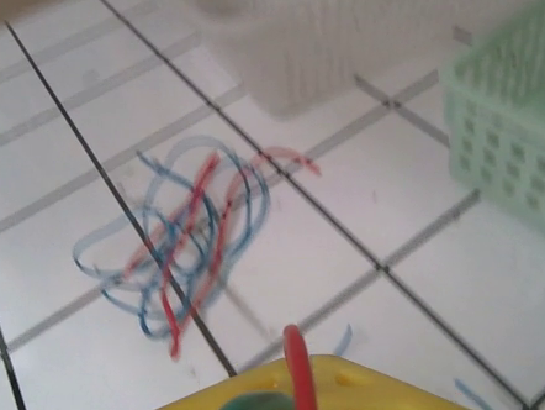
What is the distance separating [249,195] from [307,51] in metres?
0.101

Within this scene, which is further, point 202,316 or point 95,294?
point 95,294

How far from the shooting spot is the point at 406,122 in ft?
1.125

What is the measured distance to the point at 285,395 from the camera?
7.4 centimetres

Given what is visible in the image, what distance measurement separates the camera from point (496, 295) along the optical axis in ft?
0.824

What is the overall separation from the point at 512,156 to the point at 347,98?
0.154 meters

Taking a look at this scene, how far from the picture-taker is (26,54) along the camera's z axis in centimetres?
50.3

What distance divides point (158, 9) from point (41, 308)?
341mm

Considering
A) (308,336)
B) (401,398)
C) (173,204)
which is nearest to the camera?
(401,398)

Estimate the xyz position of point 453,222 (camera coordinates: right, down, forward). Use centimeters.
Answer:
(10.7, 1.1, 28.4)

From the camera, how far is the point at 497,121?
23.4cm

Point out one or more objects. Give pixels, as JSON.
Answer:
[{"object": "red cable", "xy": [300, 395]}]

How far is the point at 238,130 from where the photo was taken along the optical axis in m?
0.370

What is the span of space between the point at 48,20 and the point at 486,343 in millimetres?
538

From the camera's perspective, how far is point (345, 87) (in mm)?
374

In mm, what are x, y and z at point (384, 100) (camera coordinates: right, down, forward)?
(84, -78, 362)

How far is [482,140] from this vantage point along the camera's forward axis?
25.4 centimetres

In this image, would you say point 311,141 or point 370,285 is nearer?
point 370,285
